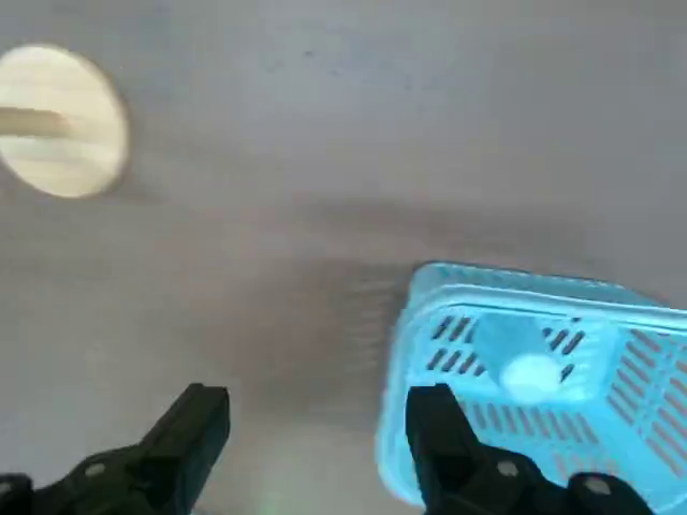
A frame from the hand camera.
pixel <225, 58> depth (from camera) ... 40.1 centimeters
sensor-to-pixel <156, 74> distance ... 41.0 centimeters
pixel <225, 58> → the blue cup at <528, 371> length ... 41.4 centimeters
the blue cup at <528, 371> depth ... 38.1 centimeters
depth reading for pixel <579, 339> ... 45.7 centimeters
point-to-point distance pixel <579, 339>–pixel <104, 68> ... 57.5 centimeters
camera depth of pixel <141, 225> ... 45.8 centimeters
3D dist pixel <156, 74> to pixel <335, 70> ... 18.0 centimeters
